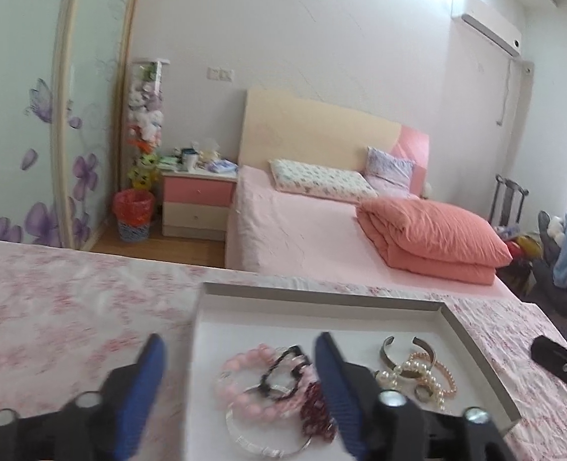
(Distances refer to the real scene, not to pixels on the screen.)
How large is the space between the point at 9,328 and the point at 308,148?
209.4 cm

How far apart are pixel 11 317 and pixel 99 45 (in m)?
1.729

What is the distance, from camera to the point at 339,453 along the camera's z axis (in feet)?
0.627

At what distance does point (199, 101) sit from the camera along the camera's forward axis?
194.9cm

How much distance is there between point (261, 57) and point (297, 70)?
0.266m

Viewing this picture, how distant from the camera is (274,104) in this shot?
78.31 inches

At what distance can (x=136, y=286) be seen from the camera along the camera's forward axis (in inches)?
12.89

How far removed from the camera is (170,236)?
1.940 metres

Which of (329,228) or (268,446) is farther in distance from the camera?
(329,228)

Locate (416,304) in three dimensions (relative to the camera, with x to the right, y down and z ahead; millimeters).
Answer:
(177, 92, 369)

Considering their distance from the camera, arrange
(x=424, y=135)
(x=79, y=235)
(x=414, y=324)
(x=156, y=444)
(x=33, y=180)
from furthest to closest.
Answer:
(x=424, y=135) → (x=79, y=235) → (x=33, y=180) → (x=414, y=324) → (x=156, y=444)

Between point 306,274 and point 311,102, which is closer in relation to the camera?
point 306,274

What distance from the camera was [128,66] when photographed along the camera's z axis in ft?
5.572

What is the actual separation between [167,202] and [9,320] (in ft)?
5.615

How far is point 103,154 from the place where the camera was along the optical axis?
1.685 metres

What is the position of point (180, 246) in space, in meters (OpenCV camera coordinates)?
(-0.643, 0.096, 1.854)

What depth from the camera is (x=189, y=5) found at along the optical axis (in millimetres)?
1639

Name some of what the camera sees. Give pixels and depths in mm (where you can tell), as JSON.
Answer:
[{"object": "thin silver bangle", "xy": [266, 444]}, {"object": "black bead strand", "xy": [285, 368]}, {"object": "pink bead bracelet", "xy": [242, 378]}, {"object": "dark red bead bracelet", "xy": [315, 411]}, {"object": "shallow white tray", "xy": [478, 353], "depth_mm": 295}]
